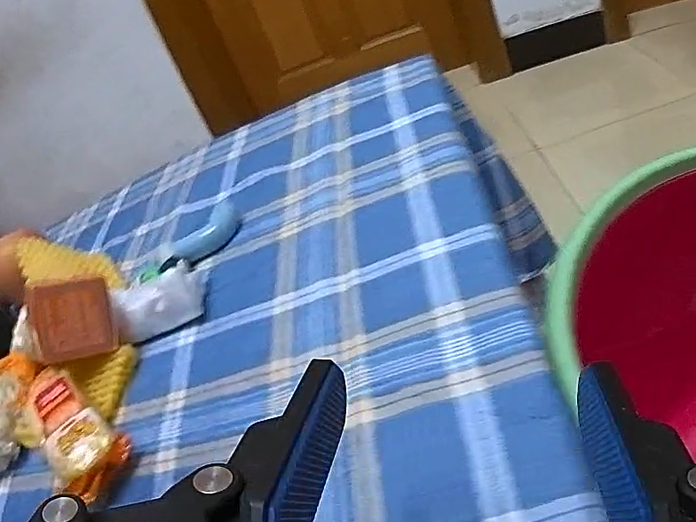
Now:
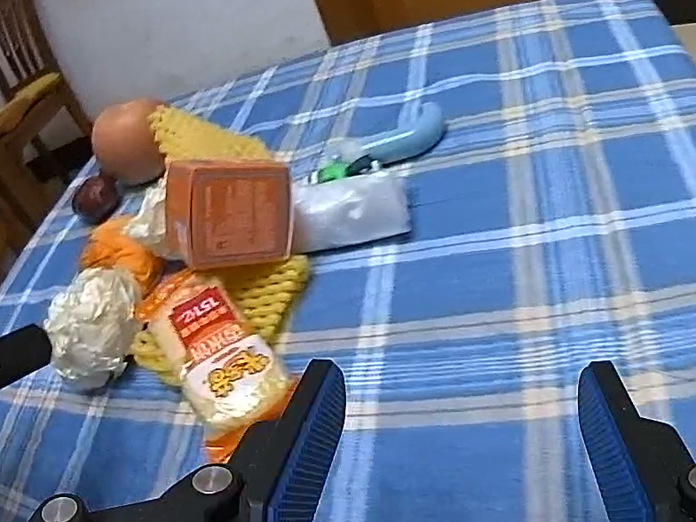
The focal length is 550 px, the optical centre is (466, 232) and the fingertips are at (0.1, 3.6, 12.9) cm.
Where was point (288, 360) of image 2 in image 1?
[122, 425]
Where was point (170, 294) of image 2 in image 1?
[35, 386]
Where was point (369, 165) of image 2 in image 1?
[175, 264]
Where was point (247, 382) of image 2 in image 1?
[83, 441]
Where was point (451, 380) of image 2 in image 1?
[223, 425]
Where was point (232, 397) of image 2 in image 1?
[73, 453]
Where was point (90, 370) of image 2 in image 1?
out of view
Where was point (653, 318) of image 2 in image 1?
[369, 355]
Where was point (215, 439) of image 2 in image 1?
[66, 487]
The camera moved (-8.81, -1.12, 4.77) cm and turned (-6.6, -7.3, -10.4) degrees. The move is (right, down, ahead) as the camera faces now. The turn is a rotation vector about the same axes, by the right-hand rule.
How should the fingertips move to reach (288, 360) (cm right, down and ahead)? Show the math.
Same point in image 1: (122, 425)
Lens distortion: too large to triangulate
Estimated depth ≈ 21.9 cm
Right of the camera ≈ -7.5 cm
Down from the camera ≈ 5.4 cm
Offset = (right, down, depth) - fingertips = (-7.5, 5.4, 21.9) - (0.1, 3.6, 12.9) = (-7.6, 1.8, 9.0) cm
If I closed now, would that point be between the fingertips? no
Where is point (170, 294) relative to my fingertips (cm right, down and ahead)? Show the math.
Same point in image 1: (35, 386)
Lens distortion: too large to triangulate
Estimated depth ≈ 21.4 cm
Right of the camera ≈ -12.9 cm
Down from the camera ≈ 2.7 cm
Offset = (right, down, depth) - fingertips = (-12.9, 2.7, 21.4) - (0.1, 3.6, 12.9) = (-13.0, -0.9, 8.5) cm
If I closed now, would that point be between the fingertips? no
